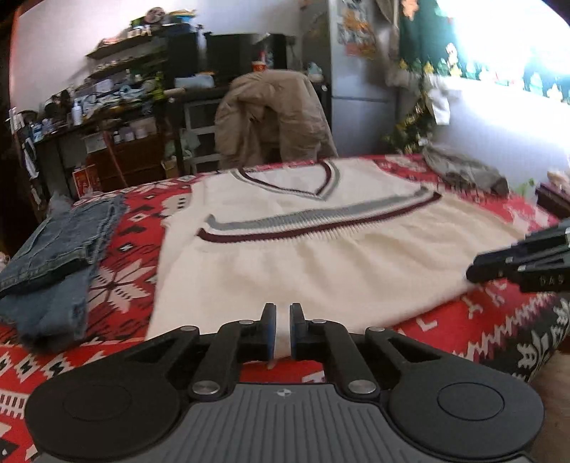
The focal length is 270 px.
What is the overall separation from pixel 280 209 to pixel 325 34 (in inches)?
63.41

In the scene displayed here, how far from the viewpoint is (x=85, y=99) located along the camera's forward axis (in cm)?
123.1

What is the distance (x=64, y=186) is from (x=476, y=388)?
7.993ft

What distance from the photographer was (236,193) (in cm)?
39.4

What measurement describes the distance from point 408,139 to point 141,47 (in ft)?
6.473

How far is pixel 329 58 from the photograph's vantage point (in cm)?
130.0

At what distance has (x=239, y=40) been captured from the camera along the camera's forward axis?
1481mm

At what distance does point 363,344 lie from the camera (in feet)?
0.289

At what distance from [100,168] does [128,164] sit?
0.703ft

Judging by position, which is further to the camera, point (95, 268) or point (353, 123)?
point (353, 123)

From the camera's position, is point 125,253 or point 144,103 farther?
point 144,103

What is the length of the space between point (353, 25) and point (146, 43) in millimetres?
1444

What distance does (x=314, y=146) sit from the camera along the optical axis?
1102mm

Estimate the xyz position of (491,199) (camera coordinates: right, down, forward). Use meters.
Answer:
(0.398, -0.095, 0.389)

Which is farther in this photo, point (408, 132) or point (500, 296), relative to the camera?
point (408, 132)

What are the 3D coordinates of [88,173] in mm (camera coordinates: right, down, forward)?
(-1366, -522, 1421)

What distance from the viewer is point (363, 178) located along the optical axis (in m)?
0.441

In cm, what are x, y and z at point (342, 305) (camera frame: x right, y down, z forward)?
(4.2, 4.2, 18.9)

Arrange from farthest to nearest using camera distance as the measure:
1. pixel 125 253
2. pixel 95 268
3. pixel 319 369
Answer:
1. pixel 125 253
2. pixel 95 268
3. pixel 319 369

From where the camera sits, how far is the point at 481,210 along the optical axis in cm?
30.4

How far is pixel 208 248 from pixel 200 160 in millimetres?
1694

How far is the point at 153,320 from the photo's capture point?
177 mm

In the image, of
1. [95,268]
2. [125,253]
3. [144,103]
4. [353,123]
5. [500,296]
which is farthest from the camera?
[353,123]
